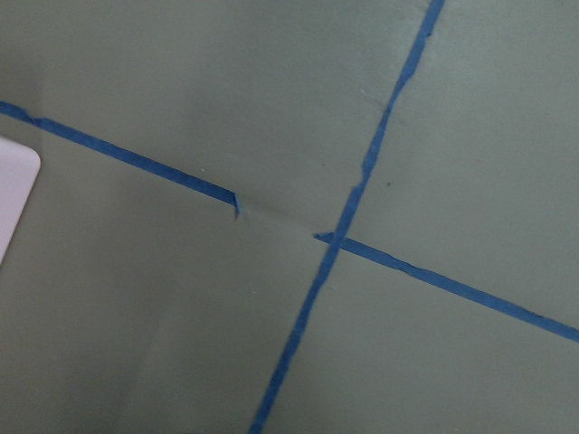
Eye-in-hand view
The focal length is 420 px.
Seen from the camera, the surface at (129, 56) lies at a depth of 33 centimetres.
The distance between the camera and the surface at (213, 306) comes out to 34 centimetres.
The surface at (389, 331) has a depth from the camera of 34 centimetres.
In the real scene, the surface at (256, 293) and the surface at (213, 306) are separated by 4 centimetres, point to point.
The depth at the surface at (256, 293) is 34 centimetres.
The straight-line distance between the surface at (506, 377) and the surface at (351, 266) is 16 centimetres.
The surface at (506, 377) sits 34 centimetres from the camera.
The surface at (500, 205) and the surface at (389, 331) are 13 centimetres apart.
